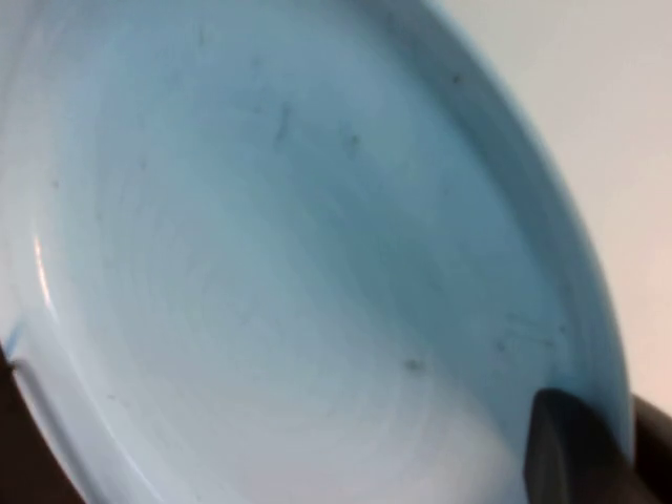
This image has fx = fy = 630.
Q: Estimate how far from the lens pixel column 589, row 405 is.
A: 10.6 centimeters
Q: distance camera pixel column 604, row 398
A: 11.0 centimeters
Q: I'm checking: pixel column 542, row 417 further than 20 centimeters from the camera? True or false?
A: false
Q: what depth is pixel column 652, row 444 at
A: 9.4 centimeters
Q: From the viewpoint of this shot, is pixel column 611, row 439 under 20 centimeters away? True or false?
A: true
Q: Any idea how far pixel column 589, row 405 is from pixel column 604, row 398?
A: 0.6 centimeters
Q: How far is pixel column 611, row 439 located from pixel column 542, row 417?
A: 1.4 centimeters
